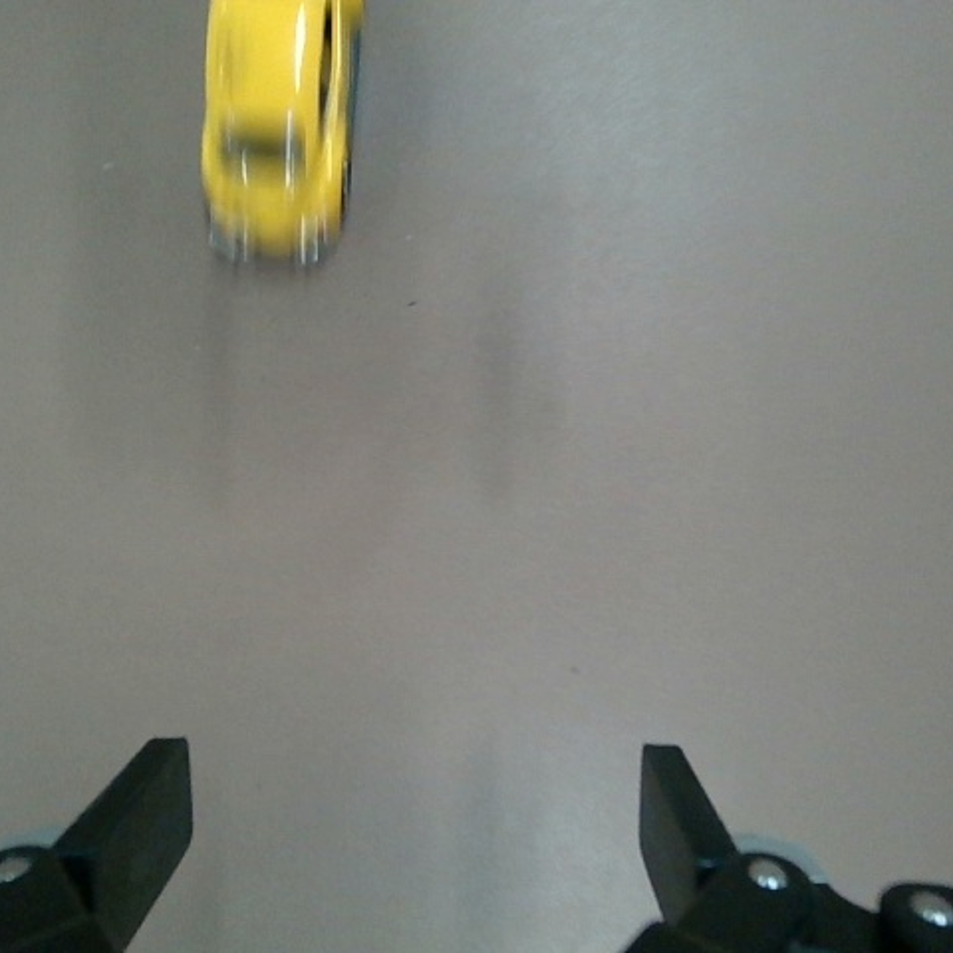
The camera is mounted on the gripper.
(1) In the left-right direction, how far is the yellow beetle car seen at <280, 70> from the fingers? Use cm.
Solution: left: 3.8
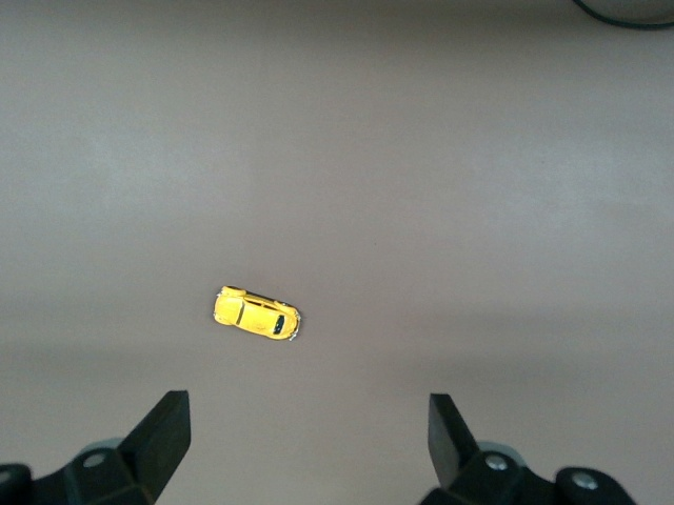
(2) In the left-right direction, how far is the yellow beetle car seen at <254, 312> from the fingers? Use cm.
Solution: left: 9.1
